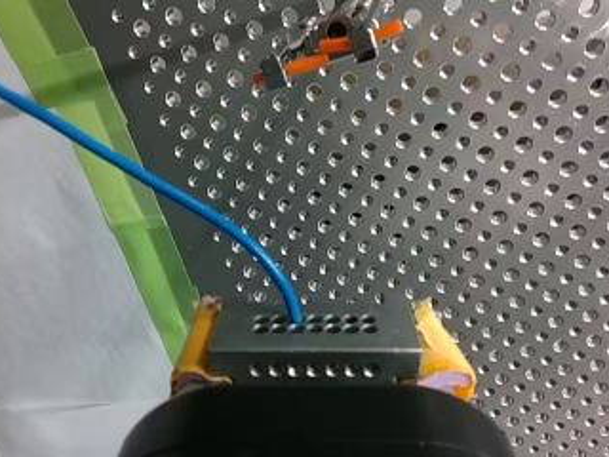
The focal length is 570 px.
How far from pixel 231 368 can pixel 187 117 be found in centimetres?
25.1

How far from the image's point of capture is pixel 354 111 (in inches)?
12.59

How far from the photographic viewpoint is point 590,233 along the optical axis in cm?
33.1

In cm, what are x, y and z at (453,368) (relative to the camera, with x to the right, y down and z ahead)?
(2.9, 2.8, 11.2)

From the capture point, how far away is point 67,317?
17.25 inches

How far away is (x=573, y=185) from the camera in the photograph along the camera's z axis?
31.9 centimetres

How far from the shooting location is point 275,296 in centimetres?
38.6

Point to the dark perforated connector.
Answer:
(316, 349)

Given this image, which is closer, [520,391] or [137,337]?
[520,391]

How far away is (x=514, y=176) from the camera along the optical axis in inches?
12.67

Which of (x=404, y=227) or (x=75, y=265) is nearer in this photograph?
(x=404, y=227)

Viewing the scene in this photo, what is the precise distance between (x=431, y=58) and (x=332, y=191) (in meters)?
0.09

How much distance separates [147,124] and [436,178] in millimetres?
173

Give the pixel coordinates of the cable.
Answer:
(141, 174)

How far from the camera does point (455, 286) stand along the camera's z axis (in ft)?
1.18

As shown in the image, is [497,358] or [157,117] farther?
[497,358]

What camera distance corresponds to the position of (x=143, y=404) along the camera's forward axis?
46.3 cm

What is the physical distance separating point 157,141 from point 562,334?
0.28m

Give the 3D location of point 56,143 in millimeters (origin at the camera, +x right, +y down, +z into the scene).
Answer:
(-155, -53, 361)
